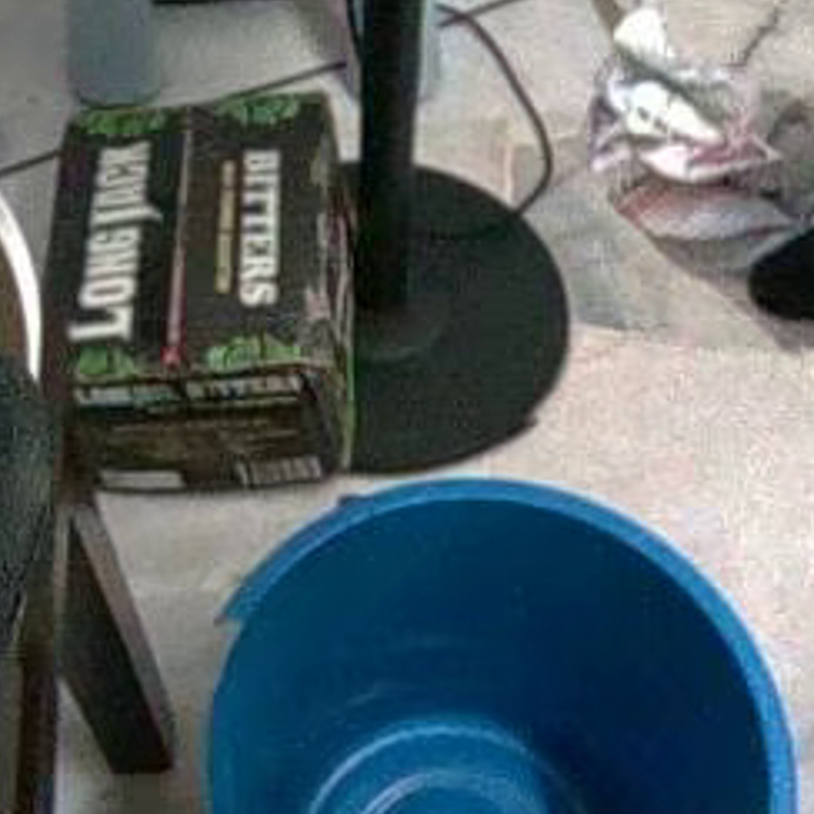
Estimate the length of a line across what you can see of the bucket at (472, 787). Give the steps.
Physical span ≈ 25.9 cm
Endpoints: (208, 787), (792, 787)
Apparent span = 792 - 208 = 584 px
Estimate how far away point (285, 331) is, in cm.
84.0
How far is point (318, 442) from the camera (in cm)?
89.4
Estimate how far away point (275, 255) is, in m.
0.87
